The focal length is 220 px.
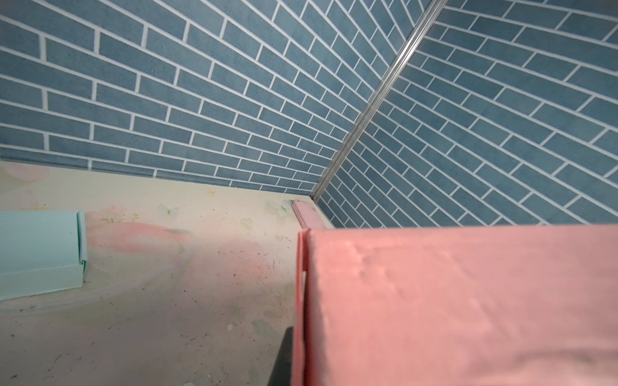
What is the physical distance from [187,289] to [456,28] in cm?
100.1

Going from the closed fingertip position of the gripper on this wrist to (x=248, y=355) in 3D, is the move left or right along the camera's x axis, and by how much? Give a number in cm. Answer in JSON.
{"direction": "left", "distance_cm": 8.8}

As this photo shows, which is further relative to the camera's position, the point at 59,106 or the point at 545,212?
the point at 545,212

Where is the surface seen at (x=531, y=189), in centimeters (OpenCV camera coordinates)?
(59.2, -5.1, 55.5)

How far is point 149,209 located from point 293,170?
20.43 inches

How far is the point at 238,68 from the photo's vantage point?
0.53 metres

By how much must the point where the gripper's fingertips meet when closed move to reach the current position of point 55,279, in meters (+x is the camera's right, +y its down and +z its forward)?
(-0.328, 0.034, 0.195)

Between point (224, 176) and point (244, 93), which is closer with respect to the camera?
point (244, 93)

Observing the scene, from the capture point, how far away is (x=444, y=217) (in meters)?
0.69

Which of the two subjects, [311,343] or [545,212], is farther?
[545,212]

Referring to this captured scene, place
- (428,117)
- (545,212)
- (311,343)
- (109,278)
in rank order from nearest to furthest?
(311,343) → (109,278) → (545,212) → (428,117)

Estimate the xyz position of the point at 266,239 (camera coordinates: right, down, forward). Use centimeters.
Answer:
(-9.7, 7.6, 60.8)

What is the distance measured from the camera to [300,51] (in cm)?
58.3

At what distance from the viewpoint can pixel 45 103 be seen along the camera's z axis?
0.40 meters

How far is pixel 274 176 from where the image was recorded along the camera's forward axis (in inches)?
32.85

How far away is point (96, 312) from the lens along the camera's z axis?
0.30 metres

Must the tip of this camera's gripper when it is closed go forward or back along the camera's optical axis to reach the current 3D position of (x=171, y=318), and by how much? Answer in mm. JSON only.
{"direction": "forward", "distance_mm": 254}

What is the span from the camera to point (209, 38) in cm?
46.1

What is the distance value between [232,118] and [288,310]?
48.7 cm

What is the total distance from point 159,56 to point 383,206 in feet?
2.52

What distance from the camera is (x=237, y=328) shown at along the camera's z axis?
0.39 meters

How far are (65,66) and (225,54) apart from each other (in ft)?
0.92

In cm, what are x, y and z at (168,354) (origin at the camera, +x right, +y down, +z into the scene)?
(-19.1, 19.4, 31.2)

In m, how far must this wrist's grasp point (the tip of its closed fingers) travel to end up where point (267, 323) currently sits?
0.37

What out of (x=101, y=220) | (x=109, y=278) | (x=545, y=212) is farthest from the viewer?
(x=545, y=212)

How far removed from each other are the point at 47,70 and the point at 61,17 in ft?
0.28

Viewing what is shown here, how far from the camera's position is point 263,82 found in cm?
58.0
